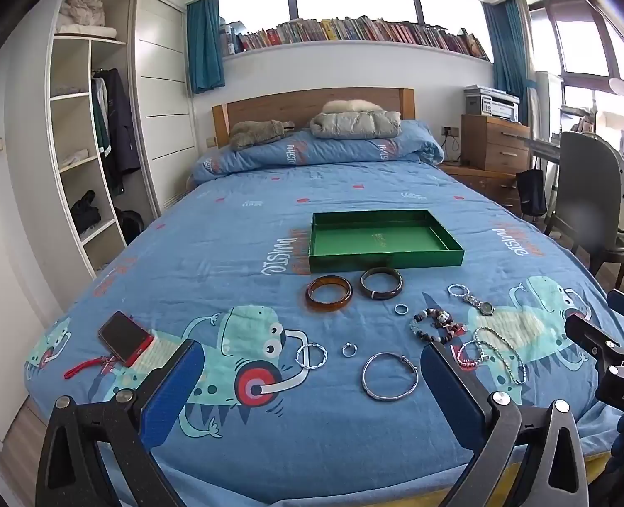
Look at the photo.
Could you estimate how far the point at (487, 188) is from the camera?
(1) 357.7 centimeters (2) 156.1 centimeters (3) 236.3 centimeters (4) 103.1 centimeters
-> 2
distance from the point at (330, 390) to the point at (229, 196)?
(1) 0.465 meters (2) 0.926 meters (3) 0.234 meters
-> 2
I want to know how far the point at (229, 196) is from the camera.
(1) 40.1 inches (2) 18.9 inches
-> 1
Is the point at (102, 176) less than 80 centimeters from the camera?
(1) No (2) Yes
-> 1
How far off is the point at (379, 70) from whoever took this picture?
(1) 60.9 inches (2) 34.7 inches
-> 1
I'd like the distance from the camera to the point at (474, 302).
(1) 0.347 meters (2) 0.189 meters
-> 1
